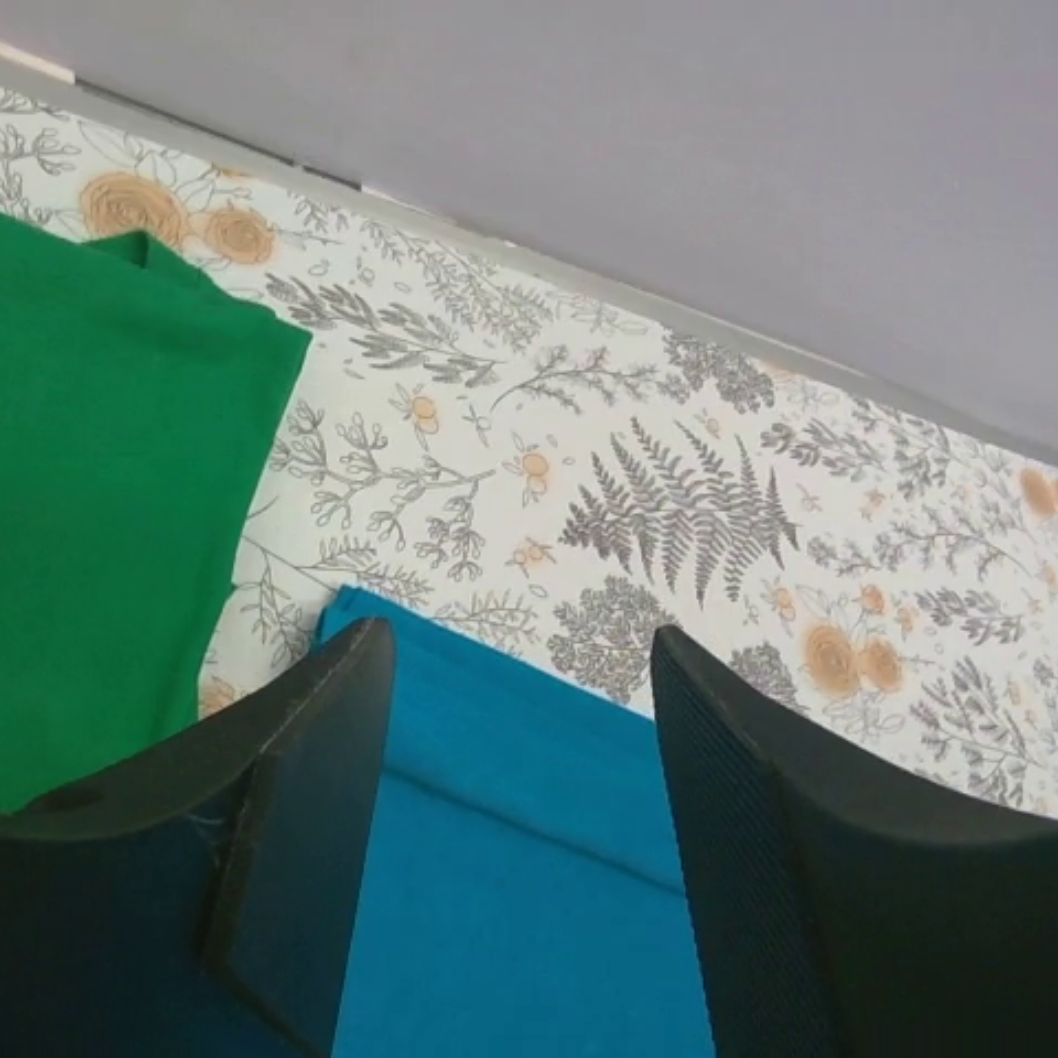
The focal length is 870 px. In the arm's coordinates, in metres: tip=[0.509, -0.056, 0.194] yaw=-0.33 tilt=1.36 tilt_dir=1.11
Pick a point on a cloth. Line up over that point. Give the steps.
Cloth: at (58, 408)
Where the gripper would land: (247, 784)
Gap right in the image ≈ -0.083 m
Gap up in the image ≈ 0.108 m
Image right, in the arm's axes = (cos(yaw), sin(yaw)) = (cos(-0.33), sin(-0.33)) = (0.946, -0.324)
Image up, in the arm's axes = (-sin(yaw), cos(yaw)) = (0.324, 0.946)
Move = gap right * image right + gap up * image up = -0.083 * (0.946, -0.324) + 0.108 * (0.324, 0.946) = (-0.044, 0.129) m
Target = tip + move = (0.509, -0.056) + (-0.044, 0.129) = (0.465, 0.073) m
Length of the move = sqrt((-0.044)^2 + 0.129^2) = 0.136 m
Lined up to begin with (within 0.02 m)? 0.136 >= 0.02, so no
